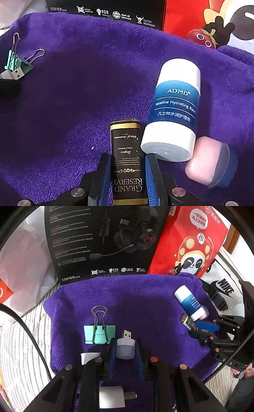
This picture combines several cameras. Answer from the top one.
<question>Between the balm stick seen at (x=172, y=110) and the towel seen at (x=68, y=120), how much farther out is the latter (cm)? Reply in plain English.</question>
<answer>Something like 3.8 centimetres.</answer>
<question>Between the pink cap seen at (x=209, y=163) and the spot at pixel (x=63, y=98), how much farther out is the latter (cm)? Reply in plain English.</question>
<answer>Something like 5.8 centimetres.</answer>
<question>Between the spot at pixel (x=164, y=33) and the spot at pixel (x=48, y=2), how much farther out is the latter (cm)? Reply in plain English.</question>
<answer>Something like 8.9 centimetres.</answer>
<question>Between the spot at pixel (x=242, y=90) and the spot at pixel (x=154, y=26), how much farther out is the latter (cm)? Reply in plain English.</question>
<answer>Something like 7.0 centimetres.</answer>
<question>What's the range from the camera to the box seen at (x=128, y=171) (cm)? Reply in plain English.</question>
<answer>The camera is 11.2 centimetres from the box seen at (x=128, y=171).</answer>
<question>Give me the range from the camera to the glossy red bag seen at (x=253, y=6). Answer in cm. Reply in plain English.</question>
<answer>Roughly 10.7 centimetres.</answer>
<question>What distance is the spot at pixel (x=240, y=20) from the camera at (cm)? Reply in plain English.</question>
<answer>Approximately 12.4 centimetres.</answer>
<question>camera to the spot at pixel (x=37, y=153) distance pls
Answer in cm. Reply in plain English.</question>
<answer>Around 13.0 centimetres.</answer>
